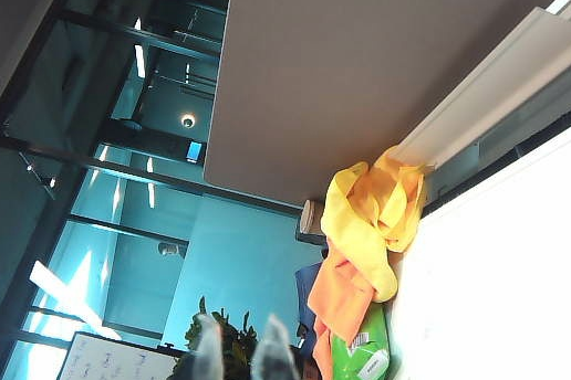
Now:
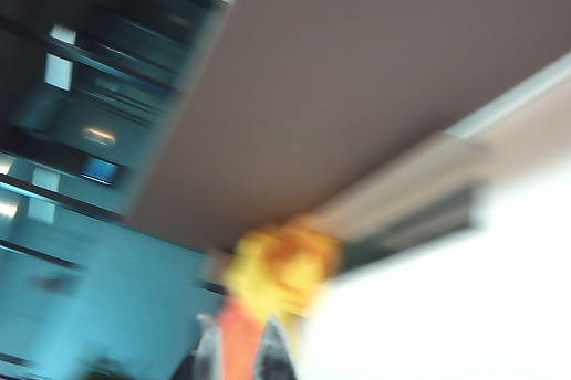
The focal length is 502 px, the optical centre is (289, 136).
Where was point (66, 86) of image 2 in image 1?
[144, 73]
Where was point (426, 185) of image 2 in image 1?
[518, 81]
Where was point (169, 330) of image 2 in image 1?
[274, 290]
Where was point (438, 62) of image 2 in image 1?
out of view
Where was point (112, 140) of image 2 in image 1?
[193, 121]
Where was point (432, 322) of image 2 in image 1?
[543, 231]
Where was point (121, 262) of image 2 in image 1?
[219, 231]
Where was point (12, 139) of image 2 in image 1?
[106, 131]
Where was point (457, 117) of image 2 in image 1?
out of view
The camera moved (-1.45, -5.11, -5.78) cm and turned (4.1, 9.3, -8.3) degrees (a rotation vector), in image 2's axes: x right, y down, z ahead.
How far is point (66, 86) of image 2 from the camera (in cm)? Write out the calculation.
Match in image 1: (144, 73)
Lens distortion: small
Without the rotation = (144, 73) rotated by (-4.1, -9.3, 8.3) degrees = (61, 79)
Parallax in y = 79 − 86 = -7 px, too small to triangulate
Depth by eye ≈ 486.4 cm
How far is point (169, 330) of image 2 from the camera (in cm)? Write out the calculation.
Match in image 1: (274, 290)
Lens distortion: small
Without the rotation = (274, 290) rotated by (-4.1, -9.3, 8.3) degrees = (164, 324)
Parallax in y = 324 − 330 = -6 px, too small to triangulate
Depth by eye ≈ 277.1 cm
